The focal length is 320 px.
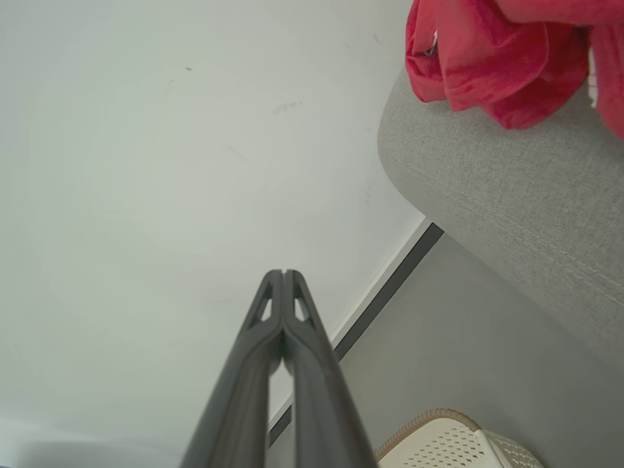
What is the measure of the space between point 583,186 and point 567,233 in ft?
0.088

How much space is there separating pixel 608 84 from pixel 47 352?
0.984 m

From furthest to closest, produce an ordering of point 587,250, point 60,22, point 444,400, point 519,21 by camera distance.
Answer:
point 444,400 > point 60,22 > point 587,250 > point 519,21

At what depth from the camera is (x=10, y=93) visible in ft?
1.522

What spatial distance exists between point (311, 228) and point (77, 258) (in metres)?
0.478

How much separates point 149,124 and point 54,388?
0.724 metres

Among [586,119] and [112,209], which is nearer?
[586,119]

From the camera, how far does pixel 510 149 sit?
0.756ft

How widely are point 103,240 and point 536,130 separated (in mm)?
674

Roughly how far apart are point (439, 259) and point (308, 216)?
0.312 m

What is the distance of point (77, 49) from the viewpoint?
0.461 metres

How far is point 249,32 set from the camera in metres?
0.500

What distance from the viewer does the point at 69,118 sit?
1.627 feet

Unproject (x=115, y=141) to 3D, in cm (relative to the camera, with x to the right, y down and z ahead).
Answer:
(-33.8, -15.9, 52.4)

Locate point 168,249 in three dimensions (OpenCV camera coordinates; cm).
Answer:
(-29.4, 3.2, 62.1)

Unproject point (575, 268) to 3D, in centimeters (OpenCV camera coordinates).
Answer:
(14.9, 2.0, 18.5)

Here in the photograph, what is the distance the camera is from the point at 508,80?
18.5 centimetres

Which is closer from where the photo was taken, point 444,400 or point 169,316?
point 444,400

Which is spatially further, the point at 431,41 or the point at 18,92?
the point at 18,92

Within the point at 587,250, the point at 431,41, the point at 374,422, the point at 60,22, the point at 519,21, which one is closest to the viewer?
the point at 519,21

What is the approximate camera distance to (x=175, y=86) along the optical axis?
1.672 feet

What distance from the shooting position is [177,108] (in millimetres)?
523

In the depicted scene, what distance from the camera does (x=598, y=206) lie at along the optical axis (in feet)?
0.564
